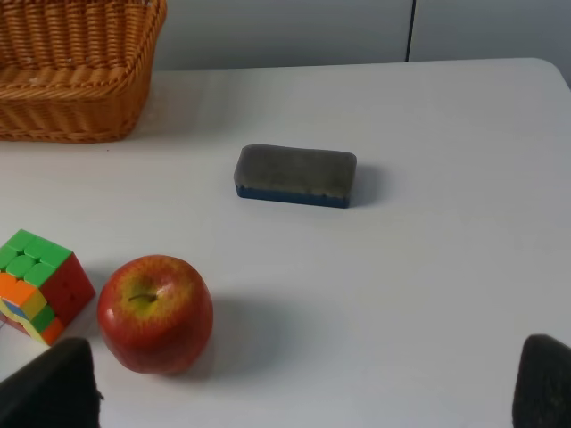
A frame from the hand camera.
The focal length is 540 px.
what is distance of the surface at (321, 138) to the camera Looks like 22.6 inches.
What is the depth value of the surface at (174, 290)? Estimated at 14.3 inches.
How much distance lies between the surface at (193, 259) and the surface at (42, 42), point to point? Looks like 15.0 inches.
